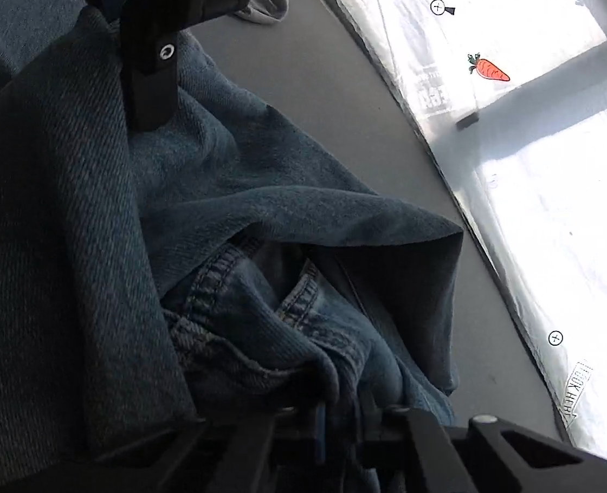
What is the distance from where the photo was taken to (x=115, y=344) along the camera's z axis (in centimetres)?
8.4

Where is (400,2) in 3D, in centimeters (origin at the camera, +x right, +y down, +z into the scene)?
(14.7, -41.0, 56.9)

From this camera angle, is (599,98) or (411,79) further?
(411,79)

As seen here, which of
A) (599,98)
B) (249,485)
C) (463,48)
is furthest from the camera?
(463,48)

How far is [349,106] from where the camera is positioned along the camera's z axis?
0.497m

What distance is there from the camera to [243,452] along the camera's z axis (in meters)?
0.071

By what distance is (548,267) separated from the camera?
568mm

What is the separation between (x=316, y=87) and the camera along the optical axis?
46.0 centimetres

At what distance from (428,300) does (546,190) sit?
40.8cm

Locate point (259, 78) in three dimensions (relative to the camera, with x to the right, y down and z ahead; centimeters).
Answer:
(-4.7, -17.2, 38.8)

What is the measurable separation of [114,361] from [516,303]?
0.656m

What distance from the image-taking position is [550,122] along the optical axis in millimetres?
490

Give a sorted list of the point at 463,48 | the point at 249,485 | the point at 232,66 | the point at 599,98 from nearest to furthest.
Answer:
the point at 249,485 < the point at 232,66 < the point at 599,98 < the point at 463,48

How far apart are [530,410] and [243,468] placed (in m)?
0.612

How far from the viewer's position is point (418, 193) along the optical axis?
1.725ft

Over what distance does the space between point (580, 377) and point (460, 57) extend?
0.599m

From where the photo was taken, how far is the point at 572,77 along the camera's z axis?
1.470 feet

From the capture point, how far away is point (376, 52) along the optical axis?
62.7 cm

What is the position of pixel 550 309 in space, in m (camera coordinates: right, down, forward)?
(0.420, 0.099, 0.592)

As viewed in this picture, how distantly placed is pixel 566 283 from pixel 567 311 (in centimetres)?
5.4

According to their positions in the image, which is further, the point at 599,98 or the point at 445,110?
the point at 445,110

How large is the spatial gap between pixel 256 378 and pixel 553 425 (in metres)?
0.695

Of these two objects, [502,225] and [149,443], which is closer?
[149,443]
